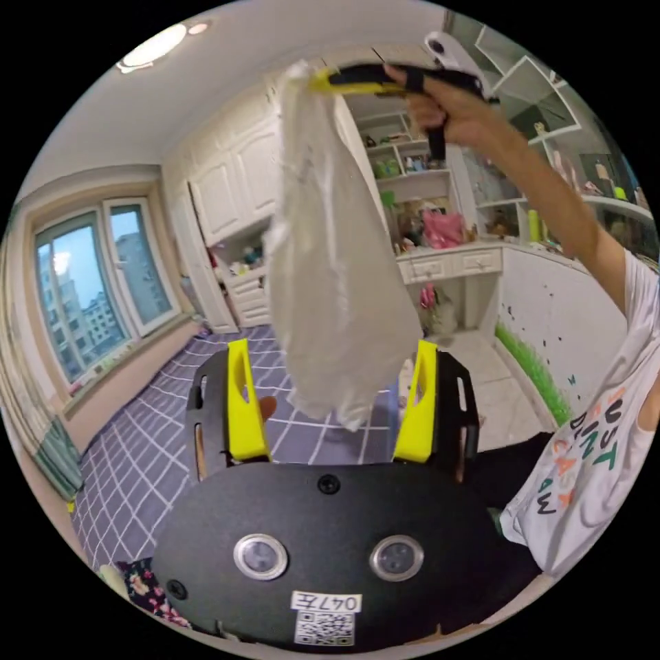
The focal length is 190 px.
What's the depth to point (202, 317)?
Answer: Approximately 2.42 m.
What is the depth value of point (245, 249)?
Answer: Approximately 2.26 m.
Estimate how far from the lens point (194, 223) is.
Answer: Approximately 1.67 m.
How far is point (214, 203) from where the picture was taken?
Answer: Approximately 1.60 m.
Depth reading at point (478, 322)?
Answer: Approximately 2.16 m.
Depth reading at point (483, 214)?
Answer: Approximately 1.50 m.
